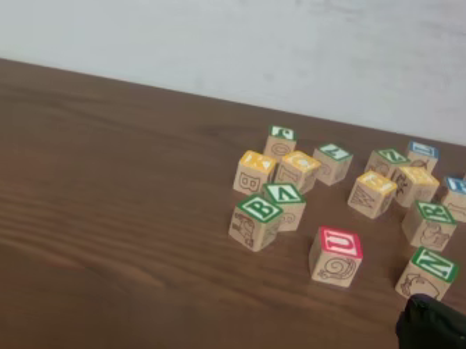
Input: In 3D, how far are the fingertips from the cube at pixel 431,271? Answer in centimeters.
Output: 30.0 cm
